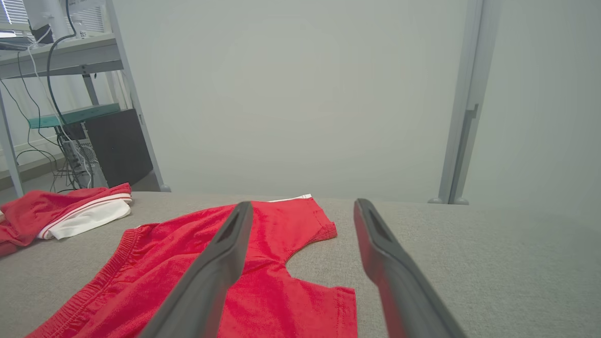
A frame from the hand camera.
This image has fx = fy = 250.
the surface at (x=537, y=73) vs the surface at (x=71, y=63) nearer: surface at (x=537, y=73)
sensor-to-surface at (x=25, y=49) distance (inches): 41.1
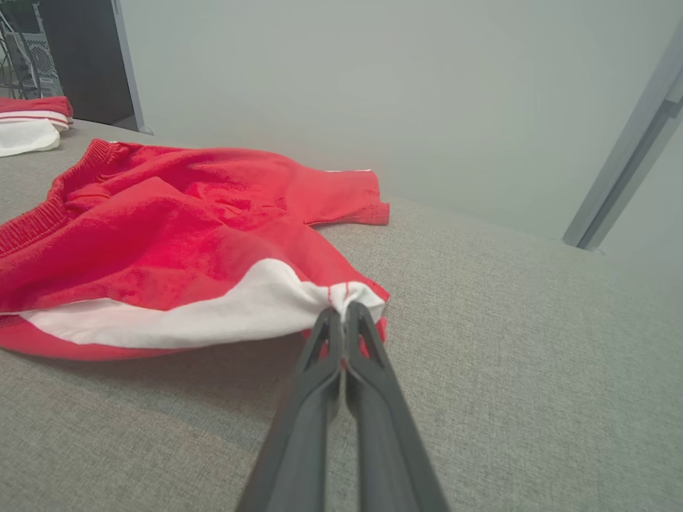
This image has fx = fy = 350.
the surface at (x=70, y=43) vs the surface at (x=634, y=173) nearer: surface at (x=634, y=173)
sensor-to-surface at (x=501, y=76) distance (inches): 22.0
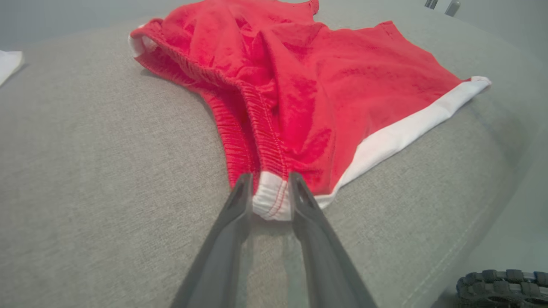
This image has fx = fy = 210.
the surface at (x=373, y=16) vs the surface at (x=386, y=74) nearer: surface at (x=386, y=74)
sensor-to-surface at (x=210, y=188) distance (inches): 5.3
